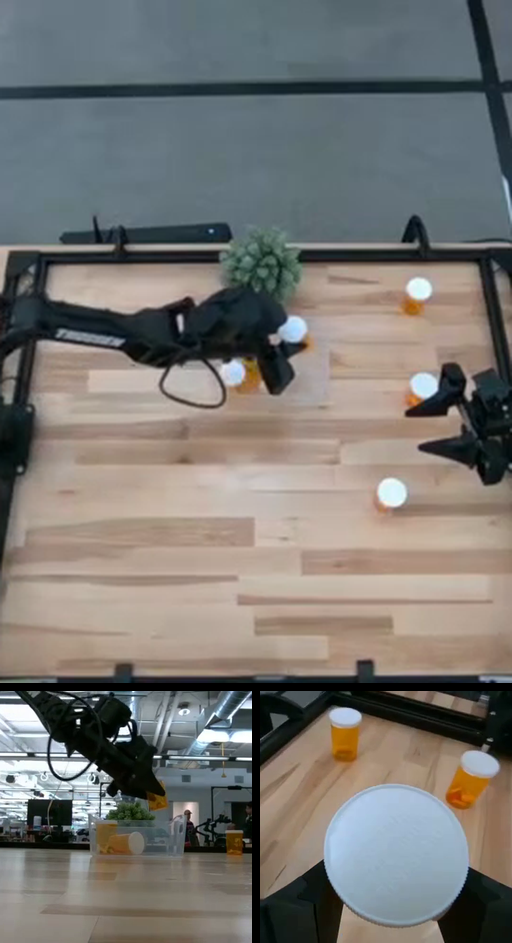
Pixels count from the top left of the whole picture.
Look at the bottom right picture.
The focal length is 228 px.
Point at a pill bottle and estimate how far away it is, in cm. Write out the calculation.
Pixel: (396, 853)
Edge pixels: (323, 855), (468, 855)
Size in pixels = 468 - 323 = 145 px
True size ≈ 4.4 cm
Distance = focal length × true size / size in pixels = 228 × 4.4 / 145 = 6.9 cm
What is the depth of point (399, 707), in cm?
45.9
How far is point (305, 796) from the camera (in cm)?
30.4
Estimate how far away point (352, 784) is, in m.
0.325
